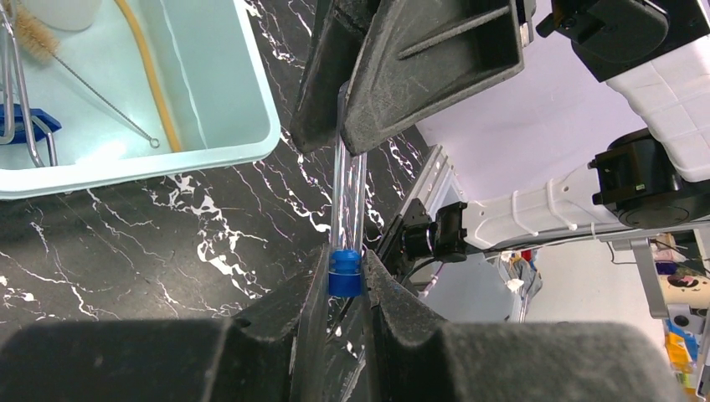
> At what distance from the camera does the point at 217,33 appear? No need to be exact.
The point at 217,33 lies at roughly 333 millimetres from the camera.
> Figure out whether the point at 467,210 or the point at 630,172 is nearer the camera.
When the point at 630,172 and the point at 467,210 are compared by distance to the camera, the closer is the point at 630,172.
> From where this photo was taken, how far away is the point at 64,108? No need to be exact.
From the viewpoint of this photo, the point at 64,108 is 323 millimetres away.
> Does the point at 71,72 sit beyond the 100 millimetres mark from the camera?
yep
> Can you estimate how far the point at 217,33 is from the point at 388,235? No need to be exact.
The segment joining the point at 388,235 and the point at 217,33 has a length of 415 millimetres.
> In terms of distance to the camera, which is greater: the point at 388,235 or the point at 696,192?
Of the point at 388,235 and the point at 696,192, the one farther from the camera is the point at 388,235.
